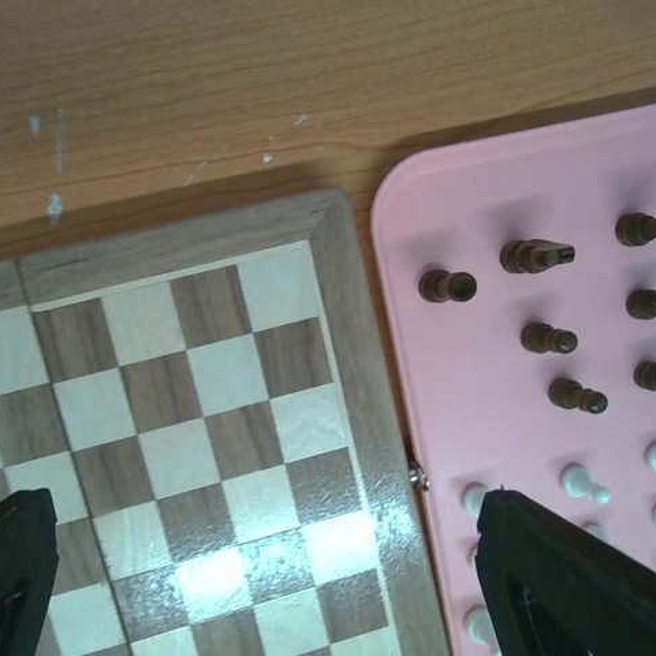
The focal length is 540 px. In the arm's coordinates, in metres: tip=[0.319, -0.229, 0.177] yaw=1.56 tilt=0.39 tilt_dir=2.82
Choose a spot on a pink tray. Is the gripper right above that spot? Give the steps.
Pink tray: pixel (559, 183)
Where the gripper would land: (228, 387)
Error right in the picture: about 0.168 m
Error up in the picture: about 0.097 m
Picture right, in the arm's axes = (cos(yaw), sin(yaw)) = (cos(1.56), sin(1.56)) = (0.011, 1.000)
Picture up, in the arm's axes = (-sin(yaw), cos(yaw)) = (-1.000, 0.011)
Move = error right * picture right + error up * picture up = 0.168 * (0.011, 1.000) + 0.097 * (-1.000, 0.011) = (-0.095, 0.169) m
Target = tip + move = (0.319, -0.229) + (-0.095, 0.169) = (0.224, -0.060) m
Length of the move = sqrt((-0.095)^2 + 0.169^2) = 0.194 m
Lined up (within 0.02 m)? 0.194 >= 0.02, so no
